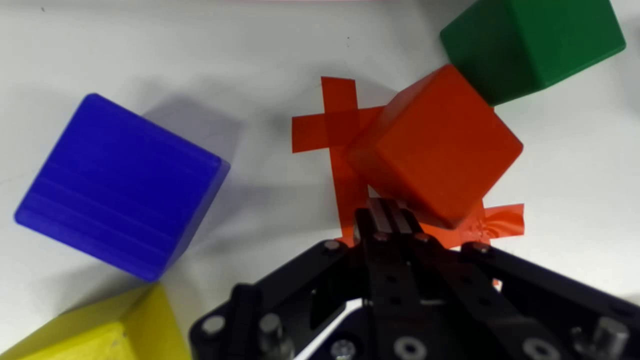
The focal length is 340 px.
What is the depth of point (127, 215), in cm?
11.6
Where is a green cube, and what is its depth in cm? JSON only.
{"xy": [521, 43], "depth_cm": 14.5}
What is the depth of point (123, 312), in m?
0.127
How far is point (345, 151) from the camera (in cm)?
17.8
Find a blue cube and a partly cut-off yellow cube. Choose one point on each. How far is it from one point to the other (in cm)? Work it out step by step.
Blue cube: pixel (118, 198), depth ≈ 11.5 cm
Partly cut-off yellow cube: pixel (121, 329), depth ≈ 11.5 cm
Difference in the image plane ≈ 4.4 cm
Depth difference = 11.5 - 11.5 = 0.0 cm
Straight-line distance = sqrt(difference in the image plane^2 + depth difference^2) = sqrt(4.4^2 + 0.0^2) = 4.4 cm
